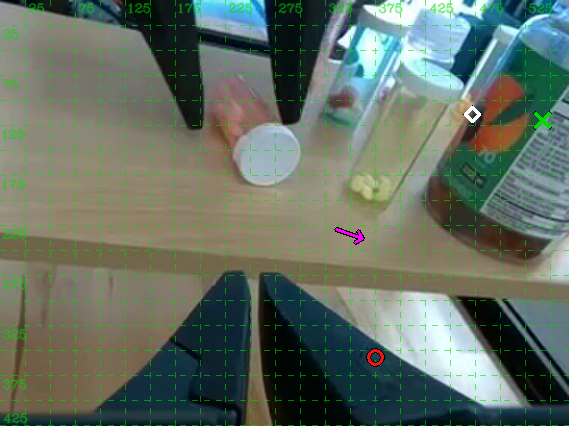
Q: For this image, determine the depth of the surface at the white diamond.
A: 24.4 cm
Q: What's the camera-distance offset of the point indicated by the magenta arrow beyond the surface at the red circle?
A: 15.3 cm
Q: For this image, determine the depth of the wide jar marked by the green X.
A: 21.6 cm
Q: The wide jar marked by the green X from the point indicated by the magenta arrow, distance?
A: 7.9 cm
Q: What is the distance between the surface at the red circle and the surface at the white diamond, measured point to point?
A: 19.4 cm
